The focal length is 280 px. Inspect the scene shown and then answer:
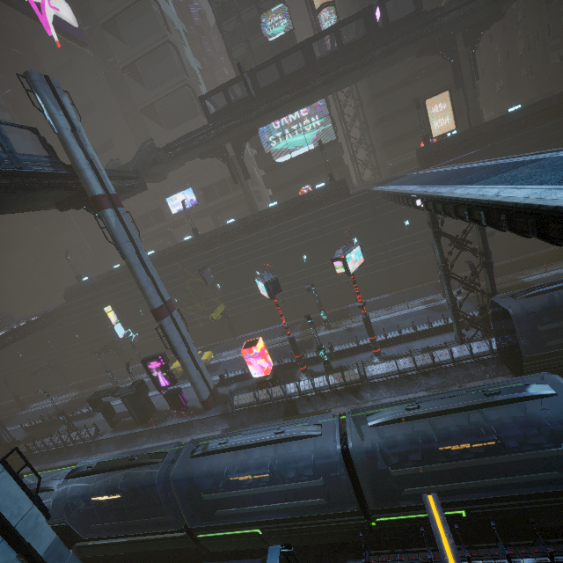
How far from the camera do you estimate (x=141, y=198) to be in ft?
162

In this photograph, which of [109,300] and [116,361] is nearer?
[109,300]

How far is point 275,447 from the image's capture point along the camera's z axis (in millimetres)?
13195

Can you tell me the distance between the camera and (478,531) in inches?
428

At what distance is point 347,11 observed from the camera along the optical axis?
4034cm

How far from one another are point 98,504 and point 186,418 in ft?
33.4

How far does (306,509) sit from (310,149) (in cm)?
3884

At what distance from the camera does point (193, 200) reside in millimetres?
48031

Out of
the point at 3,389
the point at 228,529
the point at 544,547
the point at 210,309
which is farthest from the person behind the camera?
the point at 3,389

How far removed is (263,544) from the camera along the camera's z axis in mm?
12891

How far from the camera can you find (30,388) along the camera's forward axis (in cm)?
4731

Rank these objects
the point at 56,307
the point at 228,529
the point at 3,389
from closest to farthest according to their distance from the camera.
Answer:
the point at 228,529, the point at 56,307, the point at 3,389

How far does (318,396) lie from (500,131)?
30097 mm

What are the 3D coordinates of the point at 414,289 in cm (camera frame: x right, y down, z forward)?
(1494, 94, 3155)

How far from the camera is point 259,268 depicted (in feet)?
114

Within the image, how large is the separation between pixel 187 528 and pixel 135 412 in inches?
617

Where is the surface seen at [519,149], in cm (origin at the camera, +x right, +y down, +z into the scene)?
(2265, -1252, 2680)

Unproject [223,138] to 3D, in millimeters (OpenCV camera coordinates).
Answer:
(-6773, -16552, 32594)

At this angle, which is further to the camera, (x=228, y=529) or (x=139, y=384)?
(x=139, y=384)

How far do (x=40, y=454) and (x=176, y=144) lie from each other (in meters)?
35.3

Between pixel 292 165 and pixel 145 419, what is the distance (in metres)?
35.5

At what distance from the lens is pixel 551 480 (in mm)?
10016
